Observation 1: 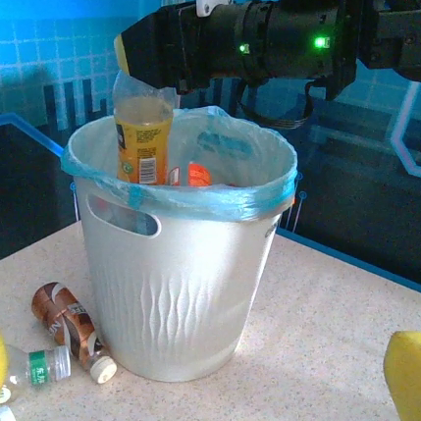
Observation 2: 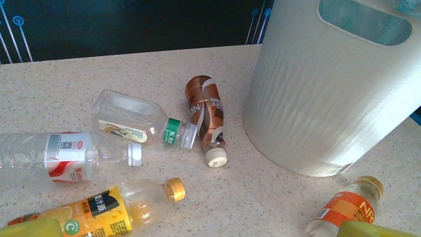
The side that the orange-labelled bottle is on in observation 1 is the left.
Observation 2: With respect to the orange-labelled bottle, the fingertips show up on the left side of the frame.
